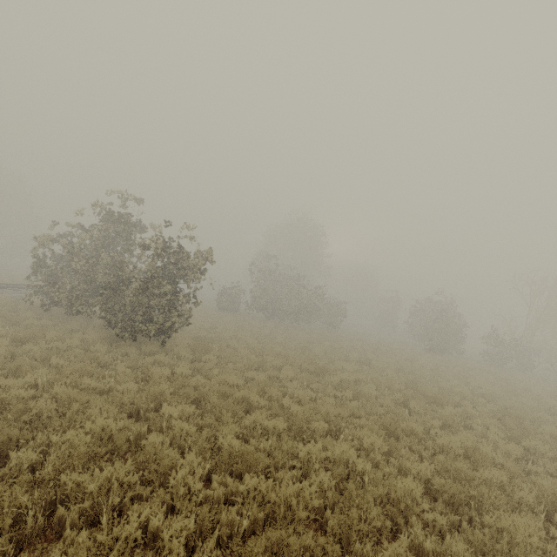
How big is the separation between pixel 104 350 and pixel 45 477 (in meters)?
7.02

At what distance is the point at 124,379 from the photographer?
8094 mm

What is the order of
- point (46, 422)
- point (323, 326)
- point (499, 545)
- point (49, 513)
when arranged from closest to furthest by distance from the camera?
point (49, 513) → point (499, 545) → point (46, 422) → point (323, 326)

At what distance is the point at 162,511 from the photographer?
13.2 ft

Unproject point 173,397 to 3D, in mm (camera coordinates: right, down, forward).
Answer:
(-2927, 3316, 7773)

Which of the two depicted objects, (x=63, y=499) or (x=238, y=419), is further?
(x=238, y=419)

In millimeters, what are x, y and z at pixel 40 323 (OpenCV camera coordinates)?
(-11118, 2093, 13008)

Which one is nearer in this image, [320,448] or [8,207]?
[320,448]

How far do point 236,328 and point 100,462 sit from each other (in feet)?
54.5

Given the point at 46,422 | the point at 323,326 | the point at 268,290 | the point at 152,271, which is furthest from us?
the point at 323,326

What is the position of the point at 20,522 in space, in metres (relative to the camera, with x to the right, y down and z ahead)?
(-3.24, 3.06, 3.49)

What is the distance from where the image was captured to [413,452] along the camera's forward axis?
7.39m

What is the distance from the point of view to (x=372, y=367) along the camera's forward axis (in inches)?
638

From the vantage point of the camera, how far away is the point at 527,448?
8680 millimetres

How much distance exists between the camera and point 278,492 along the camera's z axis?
4199mm

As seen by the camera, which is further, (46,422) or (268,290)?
(268,290)

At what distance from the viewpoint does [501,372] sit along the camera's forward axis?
22828 millimetres

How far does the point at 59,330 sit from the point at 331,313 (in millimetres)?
28544

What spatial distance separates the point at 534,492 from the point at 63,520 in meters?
8.48

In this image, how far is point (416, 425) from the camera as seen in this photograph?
8000 millimetres

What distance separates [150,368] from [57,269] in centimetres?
938
